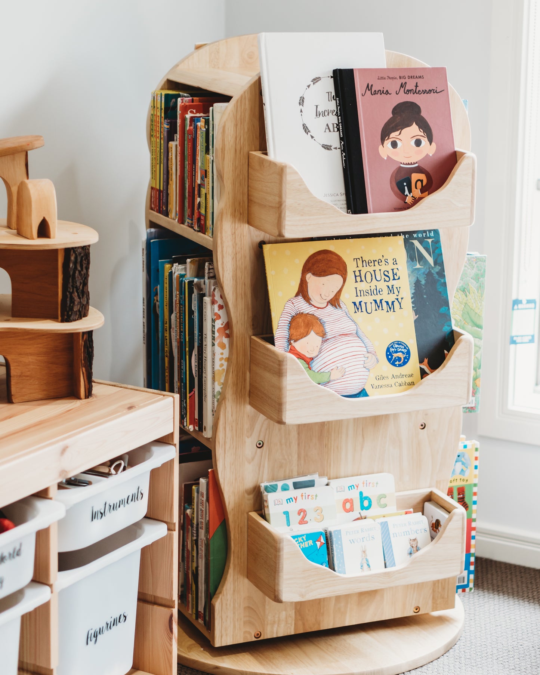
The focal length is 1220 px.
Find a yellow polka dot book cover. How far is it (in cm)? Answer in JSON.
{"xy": [345, 313], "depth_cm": 213.9}
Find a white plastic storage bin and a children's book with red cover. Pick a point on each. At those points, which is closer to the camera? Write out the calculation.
White plastic storage bin: pixel (110, 499), depth ≈ 190.3 cm
Children's book with red cover: pixel (404, 135), depth ≈ 209.5 cm
Compare the depths: 190.3 < 209.5
Answer: white plastic storage bin
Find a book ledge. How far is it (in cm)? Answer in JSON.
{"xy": [327, 221], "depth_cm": 201.8}
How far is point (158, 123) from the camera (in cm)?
240.7
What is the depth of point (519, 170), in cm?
259.4
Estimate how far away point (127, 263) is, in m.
2.638
